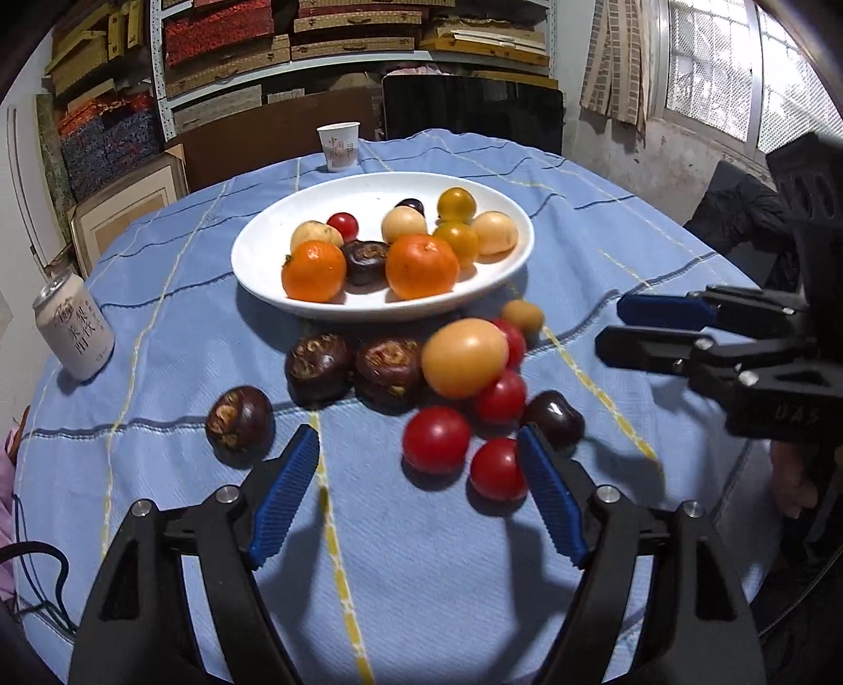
Question: Teleop here, how wide is the red tomato at (437,436) so I can set the jaws?
[a] 0.015 metres
[b] 0.008 metres
[c] 0.028 metres
Answer: [c] 0.028 metres

Question: How far is the white plate at (262,246) from where the picture was taken?
[a] 0.423 metres
[b] 0.260 metres
[c] 0.689 metres
Answer: [b] 0.260 metres

Question: What's the z-distance of the red tomato at (437,436) from the camera?
[a] 0.279 metres
[b] 0.131 metres
[c] 0.408 metres
[d] 0.191 metres
Answer: [b] 0.131 metres

